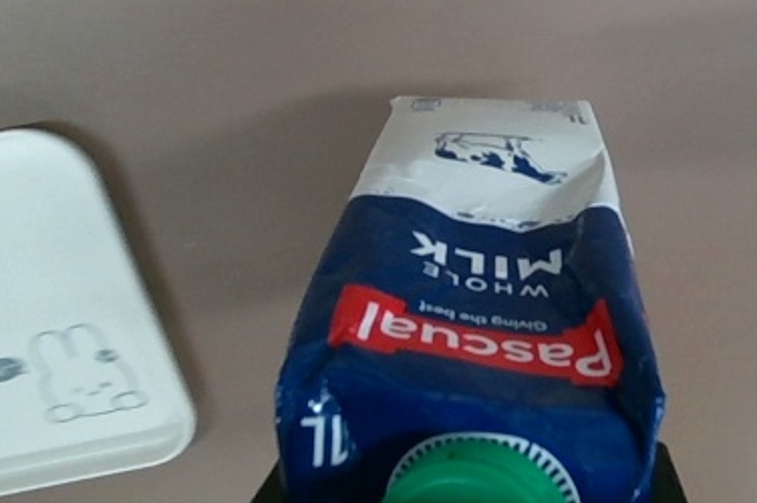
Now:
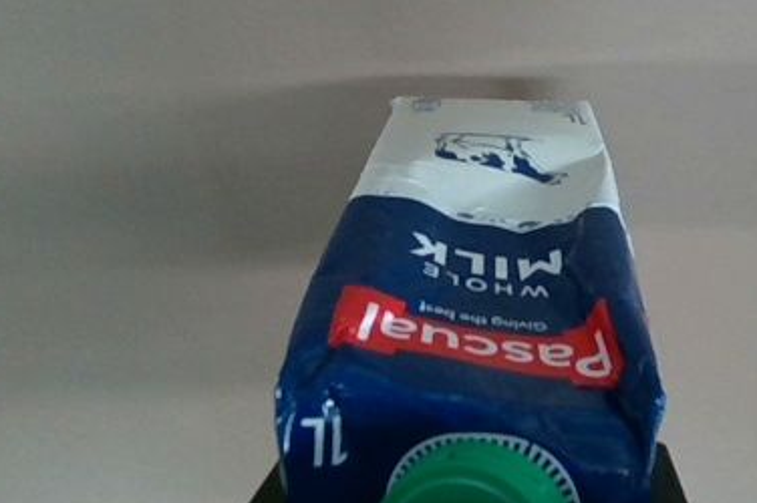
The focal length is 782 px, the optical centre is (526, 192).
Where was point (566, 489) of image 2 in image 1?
moved
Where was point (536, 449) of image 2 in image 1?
moved
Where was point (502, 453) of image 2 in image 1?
moved
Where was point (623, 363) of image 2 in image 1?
on the gripper
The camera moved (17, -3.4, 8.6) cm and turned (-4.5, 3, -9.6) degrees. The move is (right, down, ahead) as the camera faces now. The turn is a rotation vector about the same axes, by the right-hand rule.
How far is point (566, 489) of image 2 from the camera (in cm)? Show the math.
Same point in image 1: it moved, so can't triangulate
Depth by eye ~ 12.3 cm
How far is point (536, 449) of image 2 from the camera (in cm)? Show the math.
Same point in image 1: it moved, so can't triangulate
Depth by eye ~ 12.4 cm
